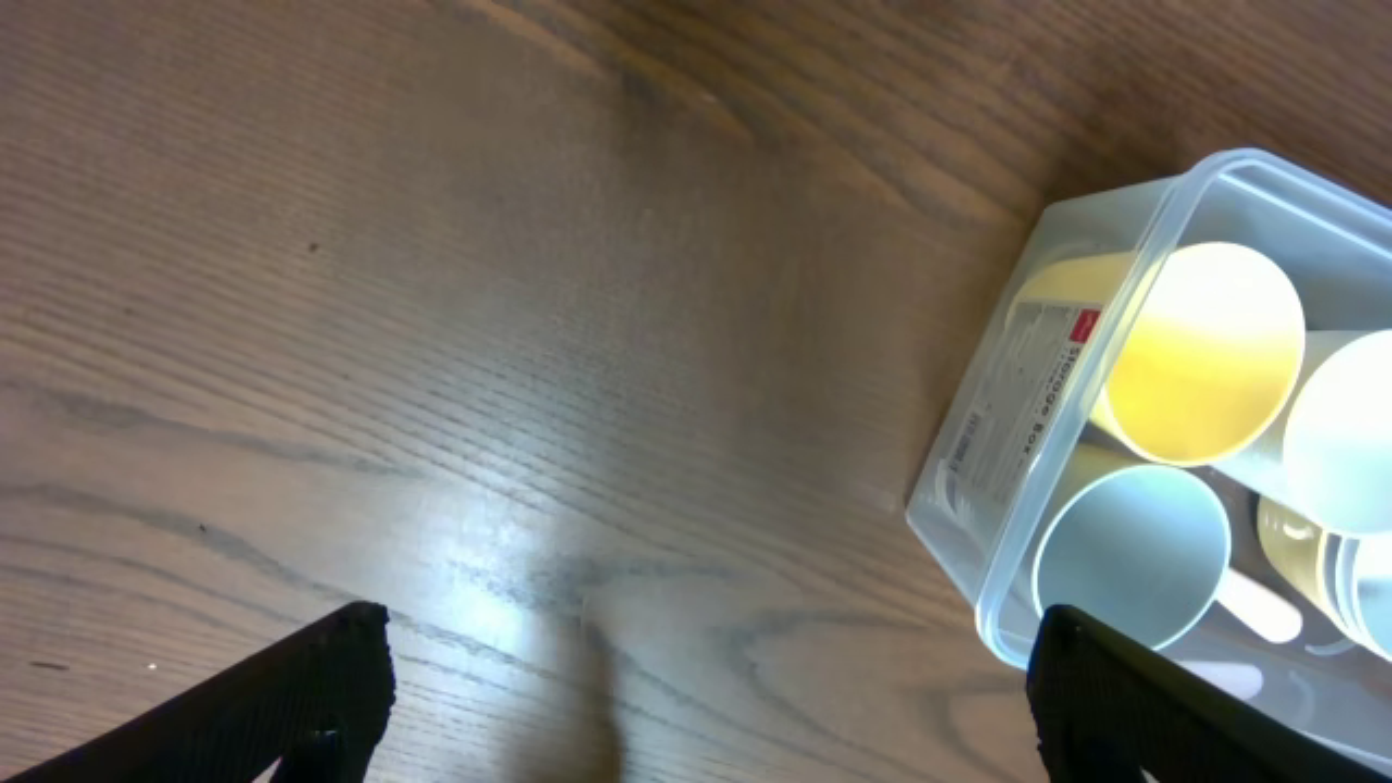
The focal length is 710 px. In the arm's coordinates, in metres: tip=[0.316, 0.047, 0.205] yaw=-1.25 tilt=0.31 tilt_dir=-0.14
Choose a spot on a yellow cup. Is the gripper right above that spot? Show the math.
Yellow cup: pixel (1206, 370)
Where the gripper would land: (628, 380)
Offset right in the picture ~ 0.207 m
Offset up in the picture ~ 0.015 m
Picture right, in the arm's axes = (cos(yaw), sin(yaw)) = (cos(-1.25), sin(-1.25)) = (0.315, -0.949)
Picture up, in the arm's axes = (-sin(yaw), cos(yaw)) = (0.949, 0.315)
Move = offset right * picture right + offset up * picture up = 0.207 * (0.315, -0.949) + 0.015 * (0.949, 0.315) = (0.079, -0.192) m
Target = tip + move = (0.316, 0.047) + (0.079, -0.192) = (0.395, -0.145) m
Length of the move = sqrt(0.079**2 + (-0.192)**2) = 0.208 m
Lined up (within 0.02 m)? 0.208 >= 0.02, so no
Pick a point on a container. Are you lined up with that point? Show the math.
Container: pixel (1249, 199)
Where the gripper would land: (628, 380)
Offset right in the picture ~ 0.200 m
Offset up in the picture ~ 0.075 m
Picture right, in the arm's axes = (cos(yaw), sin(yaw)) = (cos(-1.25), sin(-1.25)) = (0.315, -0.949)
Picture up, in the arm's axes = (-sin(yaw), cos(yaw)) = (0.949, 0.315)
Move = offset right * picture right + offset up * picture up = 0.200 * (0.315, -0.949) + 0.075 * (0.949, 0.315) = (0.134, -0.166) m
Target = tip + move = (0.316, 0.047) + (0.134, -0.166) = (0.450, -0.119) m
Length of the move = sqrt(0.134**2 + (-0.166)**2) = 0.213 m
Lined up (within 0.02 m)? 0.213 >= 0.02, so no
